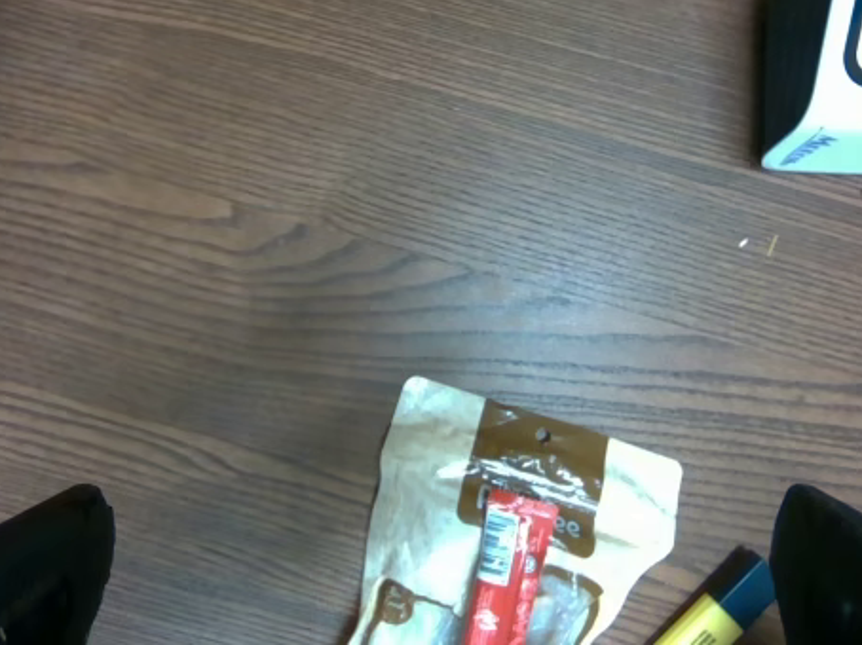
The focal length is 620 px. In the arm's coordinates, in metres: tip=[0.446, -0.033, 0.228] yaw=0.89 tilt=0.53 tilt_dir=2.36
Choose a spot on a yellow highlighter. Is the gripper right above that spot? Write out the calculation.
Yellow highlighter: at (737, 596)
Where the gripper would land: (407, 399)
Error right in the image ≈ 0.171 m
Error up in the image ≈ -0.098 m
Image right, in the arm's axes = (cos(yaw), sin(yaw)) = (cos(0.89), sin(0.89)) = (0.629, 0.777)
Image up, in the arm's axes = (-sin(yaw), cos(yaw)) = (-0.777, 0.629)
Move = error right × image right + error up × image up = 0.171 × (0.629, 0.777) + (-0.098) × (-0.777, 0.629) = (0.184, 0.071) m
Target = tip + move = (0.446, -0.033) + (0.184, 0.071) = (0.630, 0.038) m
Length of the move = √(0.184² + 0.071²) = 0.197 m
Lined up (within 0.02 m)? 0.197 ≥ 0.02, so no
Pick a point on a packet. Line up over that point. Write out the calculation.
Packet: at (471, 446)
Where the gripper would land: (407, 399)
Error right in the image ≈ 0.032 m
Error up in the image ≈ -0.023 m
Image right, in the arm's axes = (cos(yaw), sin(yaw)) = (cos(0.89), sin(0.89)) = (0.629, 0.777)
Image up, in the arm's axes = (-sin(yaw), cos(yaw)) = (-0.777, 0.629)
Move = error right × image right + error up × image up = 0.032 × (0.629, 0.777) + (-0.023) × (-0.777, 0.629) = (0.038, 0.010) m
Target = tip + move = (0.446, -0.033) + (0.038, 0.010) = (0.484, -0.023) m
Length of the move = √(0.038² + 0.010²) = 0.039 m
Lined up before moving (within 0.02 m)? 0.039 ≥ 0.02, so no
